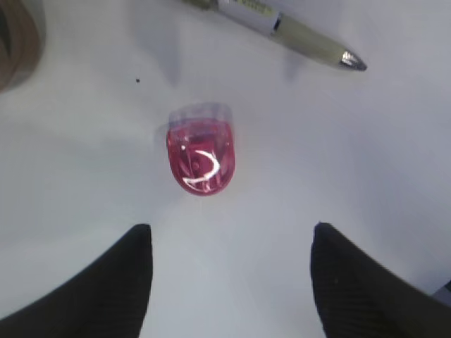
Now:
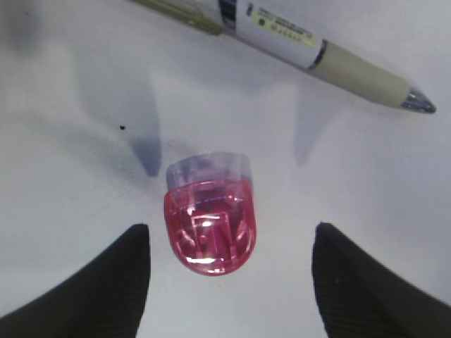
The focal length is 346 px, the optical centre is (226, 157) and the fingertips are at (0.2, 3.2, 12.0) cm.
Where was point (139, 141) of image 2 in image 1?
[149, 92]
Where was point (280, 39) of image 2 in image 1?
[249, 11]
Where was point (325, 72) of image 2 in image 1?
[282, 38]
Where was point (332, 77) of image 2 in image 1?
[288, 41]
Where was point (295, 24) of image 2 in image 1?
[260, 2]
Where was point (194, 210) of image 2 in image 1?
[188, 143]
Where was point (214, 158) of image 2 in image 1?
[204, 107]
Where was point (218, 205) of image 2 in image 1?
[206, 139]
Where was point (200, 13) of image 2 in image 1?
out of view
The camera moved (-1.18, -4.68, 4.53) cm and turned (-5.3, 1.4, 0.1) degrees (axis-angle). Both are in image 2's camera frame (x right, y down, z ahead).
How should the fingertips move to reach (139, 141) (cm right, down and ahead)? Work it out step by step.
Same point in image 1: (149, 92)
Lens distortion: small
Without the rotation = (149, 92) rotated by (5.3, -1.4, -0.1) degrees = (138, 58)
Disparity in y = 58 - 141 = -83 px
Pixels from centre = 58 - 157 = -99 px
Depth = (focal length * move down - pixels from centre * move ahead) / disparity = (346 * (-4.68) - (-99) * 4.53) / (-83) = (-1619.28 - (-448.47)) / (-83) = -1170.81 / (-83) = 14.1 cm
Right of the camera = (x - centre x) * depth / focal length = (139 - 226) * 14.1 / 346 = -3.5 cm
Down from the camera = (y - centre y) * depth / focal length = (141 - 157) * 14.1 / 346 = -0.7 cm
Offset = (right, down, depth) - fingertips = (-3.5, -0.7, 14.1) - (0.2, 3.2, 12.0) = (-3.7, -3.9, 2.1) cm
Between the fingers? no
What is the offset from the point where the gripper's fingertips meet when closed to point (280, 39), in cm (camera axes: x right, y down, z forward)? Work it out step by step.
Same point in image 1: (249, 11)
Lens distortion: small
Without the rotation = (249, 11) rotated by (5.3, -1.4, -0.1) degrees = (241, -28)
Disparity in y = -28 - 39 = -67 px
Pixels from centre = -28 - 157 = -185 px
Depth = (focal length * move down - pixels from centre * move ahead) / disparity = (346 * (-4.68) - (-185) * 4.53) / (-67) = (-1619.28 - (-838.05)) / (-67) = -781.23 / (-67) = 11.7 cm
Right of the camera = (x - centre x) * depth / focal length = (280 - 226) * 11.7 / 346 = 1.8 cm
Down from the camera = (y - centre y) * depth / focal length = (39 - 157) * 11.7 / 346 = -4.0 cm
Offset = (right, down, depth) - fingertips = (1.8, -4.0, 11.7) - (0.2, 3.2, 12.0) = (1.6, -7.2, -0.3) cm
Between the fingers? no
